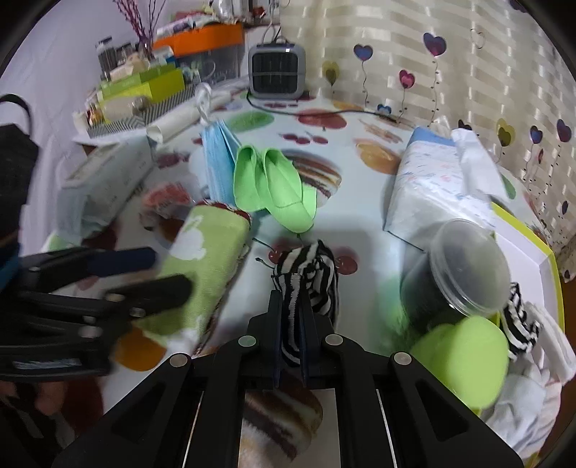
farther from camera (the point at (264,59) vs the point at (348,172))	the point at (264,59)
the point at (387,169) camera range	245 millimetres
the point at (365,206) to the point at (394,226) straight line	40 millimetres
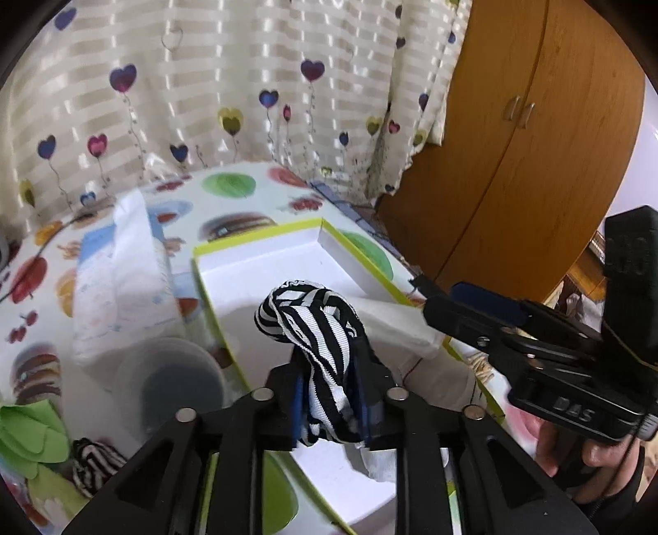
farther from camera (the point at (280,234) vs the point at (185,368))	the point at (280,234)
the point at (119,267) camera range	122 millimetres
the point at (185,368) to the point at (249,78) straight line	565 millimetres
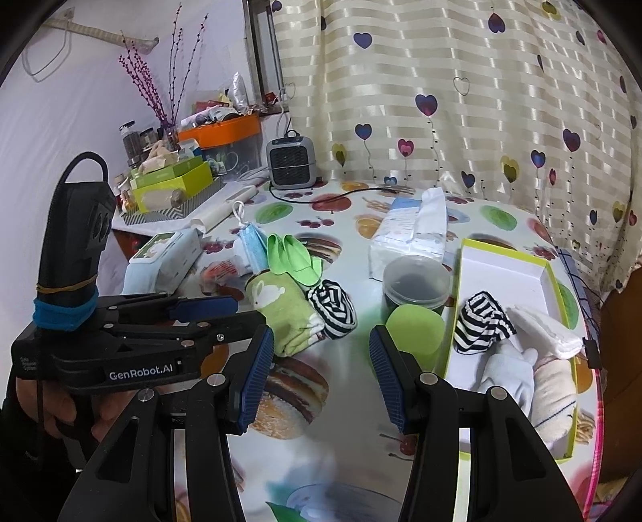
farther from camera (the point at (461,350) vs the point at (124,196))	the point at (124,196)
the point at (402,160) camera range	604 millimetres
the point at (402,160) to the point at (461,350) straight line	559 millimetres
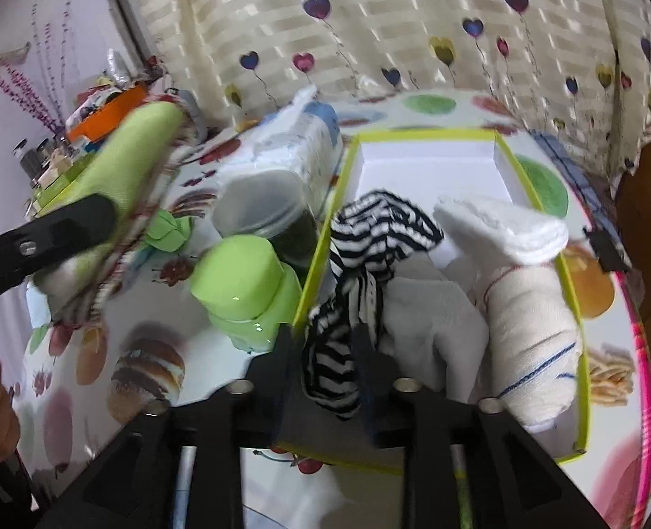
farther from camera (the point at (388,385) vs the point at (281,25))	the point at (281,25)
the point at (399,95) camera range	421 millimetres
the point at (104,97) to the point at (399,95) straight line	768 millimetres
